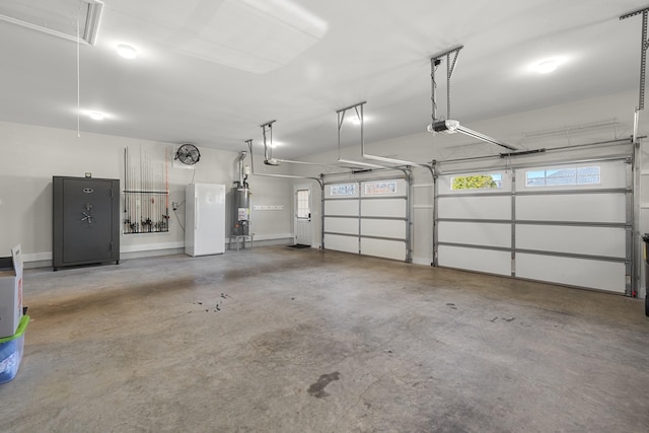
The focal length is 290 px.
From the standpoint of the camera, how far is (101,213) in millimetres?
5875

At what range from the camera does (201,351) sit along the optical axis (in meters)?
2.49

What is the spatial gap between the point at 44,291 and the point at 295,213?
640 cm

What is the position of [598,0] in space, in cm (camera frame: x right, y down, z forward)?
(211, -166, 226)

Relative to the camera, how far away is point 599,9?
2365 mm

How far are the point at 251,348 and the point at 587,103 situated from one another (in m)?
5.61

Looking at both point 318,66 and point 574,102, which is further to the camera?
point 574,102

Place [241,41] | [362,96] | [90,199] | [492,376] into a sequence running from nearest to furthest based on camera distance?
[492,376]
[241,41]
[362,96]
[90,199]

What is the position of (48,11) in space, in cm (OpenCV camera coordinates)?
(-216, -160, 229)

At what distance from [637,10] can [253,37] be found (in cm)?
319

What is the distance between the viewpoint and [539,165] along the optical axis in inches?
187

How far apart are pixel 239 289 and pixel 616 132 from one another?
5833mm

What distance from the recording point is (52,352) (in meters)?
2.46

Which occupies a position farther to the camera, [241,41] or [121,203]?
[121,203]

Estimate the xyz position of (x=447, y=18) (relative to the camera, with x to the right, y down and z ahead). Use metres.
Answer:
(1.03, -1.66, 2.47)

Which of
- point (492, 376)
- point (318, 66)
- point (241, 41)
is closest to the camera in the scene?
point (492, 376)

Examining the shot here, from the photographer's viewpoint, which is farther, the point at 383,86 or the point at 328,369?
the point at 383,86

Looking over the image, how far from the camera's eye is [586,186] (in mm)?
4398

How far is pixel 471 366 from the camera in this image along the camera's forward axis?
2268mm

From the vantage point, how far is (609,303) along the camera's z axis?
3.77m

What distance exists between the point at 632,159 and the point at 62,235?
9.32 m

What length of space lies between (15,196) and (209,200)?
3.44 meters

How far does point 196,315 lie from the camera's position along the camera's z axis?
3297 millimetres
